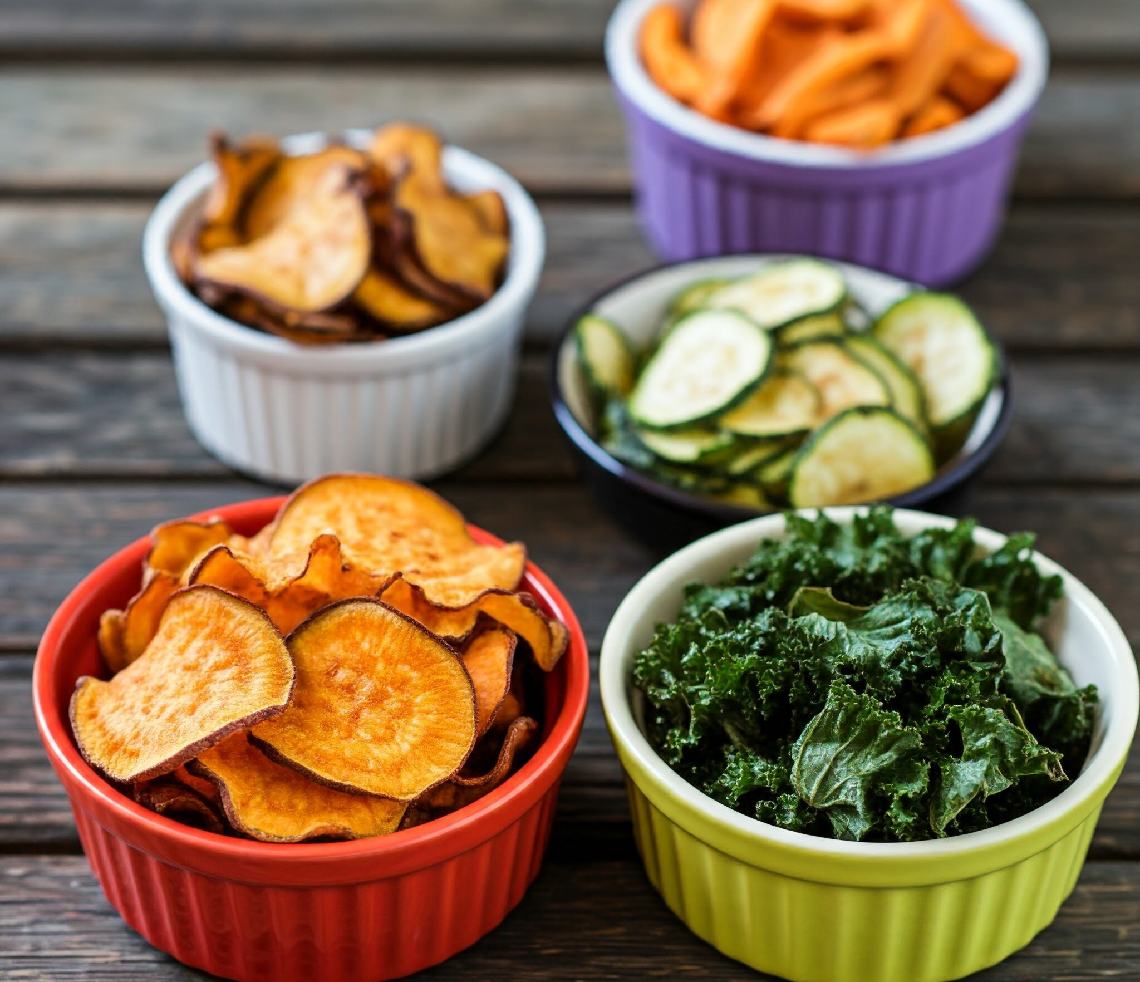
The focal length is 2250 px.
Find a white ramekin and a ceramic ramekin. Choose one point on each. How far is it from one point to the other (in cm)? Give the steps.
White ramekin: pixel (348, 383), depth ~ 51.7 cm
Ceramic ramekin: pixel (693, 509), depth ~ 48.5 cm
Gap in the image plane ~ 8.3 cm
Depth gap = 51.7 - 48.5 = 3.2 cm
Distance = sqrt(gap in the image plane**2 + depth gap**2) = sqrt(8.3**2 + 3.2**2) = 8.9 cm
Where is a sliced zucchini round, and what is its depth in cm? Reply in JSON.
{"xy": [861, 460], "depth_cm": 49.0}
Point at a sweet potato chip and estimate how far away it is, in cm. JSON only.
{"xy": [396, 536], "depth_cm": 44.2}
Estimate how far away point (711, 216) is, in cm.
58.7
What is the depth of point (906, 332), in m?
0.532
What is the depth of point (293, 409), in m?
0.521
